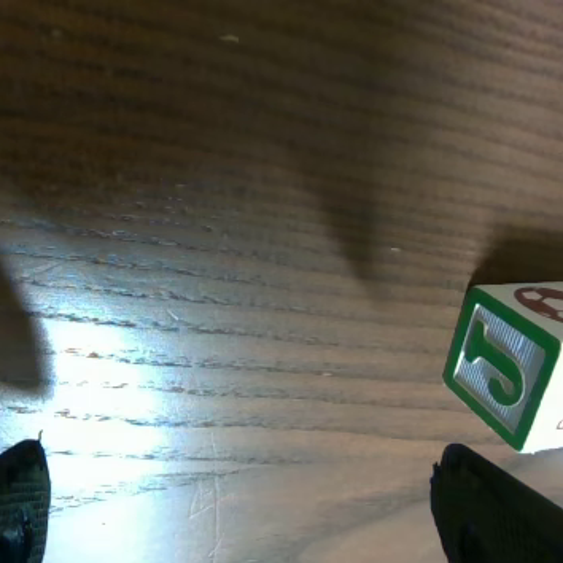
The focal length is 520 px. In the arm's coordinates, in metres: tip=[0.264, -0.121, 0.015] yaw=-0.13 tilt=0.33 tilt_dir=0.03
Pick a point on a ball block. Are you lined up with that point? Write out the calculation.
Ball block: pixel (547, 358)
Spot straight below the gripper: (202, 389)
Gap right in the image ≈ 0.055 m
Gap up in the image ≈ 0.020 m
Image right, in the arm's axes = (cos(yaw), sin(yaw)) = (cos(-0.13), sin(-0.13)) = (0.992, -0.130)
Image up, in the arm's axes = (-sin(yaw), cos(yaw)) = (0.130, 0.992)
Move = gap right * image right + gap up * image up = 0.055 * (0.992, -0.130) + 0.020 * (0.130, 0.992) = (0.057, 0.013) m
Goal = tip + move = (0.264, -0.121) + (0.057, 0.013) = (0.321, -0.108) m
Length of the move = sqrt(0.057^2 + 0.013^2) = 0.058 m
Lined up (within 0.02 m)? 0.058 >= 0.02, so no
